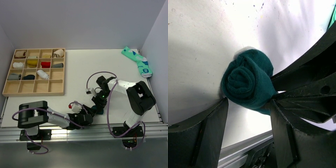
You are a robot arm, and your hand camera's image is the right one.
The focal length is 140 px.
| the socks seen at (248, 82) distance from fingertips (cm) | 3.3 |
